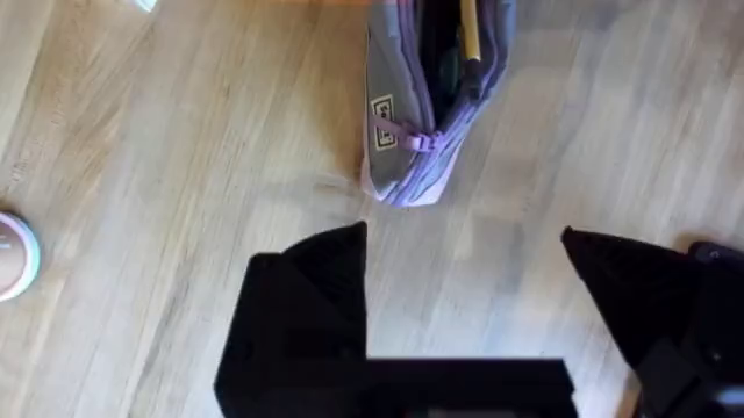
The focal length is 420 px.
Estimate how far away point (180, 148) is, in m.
0.386
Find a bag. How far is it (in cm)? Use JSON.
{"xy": [427, 100], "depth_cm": 29.1}
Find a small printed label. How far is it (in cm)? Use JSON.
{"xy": [386, 141], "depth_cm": 32.5}
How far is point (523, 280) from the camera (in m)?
0.381
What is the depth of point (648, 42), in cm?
37.7
